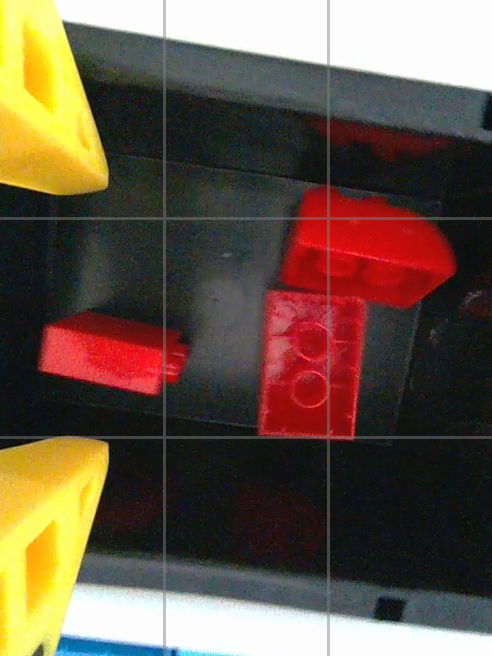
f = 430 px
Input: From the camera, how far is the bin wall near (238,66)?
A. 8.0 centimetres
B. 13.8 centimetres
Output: A
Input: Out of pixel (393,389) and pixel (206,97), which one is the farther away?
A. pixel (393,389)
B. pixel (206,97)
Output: A
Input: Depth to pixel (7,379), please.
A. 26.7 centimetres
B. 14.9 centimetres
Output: B
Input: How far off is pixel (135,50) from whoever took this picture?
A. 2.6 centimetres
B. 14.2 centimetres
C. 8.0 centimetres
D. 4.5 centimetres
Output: C
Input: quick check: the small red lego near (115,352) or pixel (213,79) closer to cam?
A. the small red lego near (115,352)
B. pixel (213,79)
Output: B
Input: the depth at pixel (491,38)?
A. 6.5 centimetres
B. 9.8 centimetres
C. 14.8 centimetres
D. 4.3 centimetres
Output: C
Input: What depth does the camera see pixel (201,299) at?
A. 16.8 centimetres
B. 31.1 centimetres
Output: A
